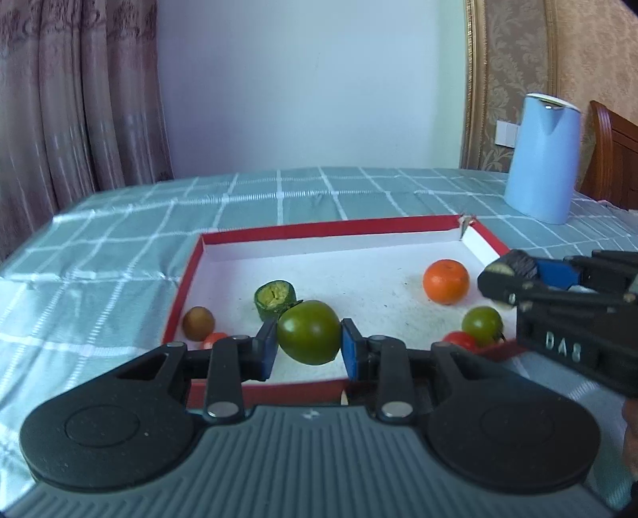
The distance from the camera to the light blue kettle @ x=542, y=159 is 39.4 centimetres.
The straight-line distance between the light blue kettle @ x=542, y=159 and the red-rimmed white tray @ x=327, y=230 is 42.9 centimetres.
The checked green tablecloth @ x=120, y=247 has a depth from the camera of 34.9 centimetres.
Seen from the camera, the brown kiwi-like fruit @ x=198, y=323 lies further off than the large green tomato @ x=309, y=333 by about 7.5 centimetres.
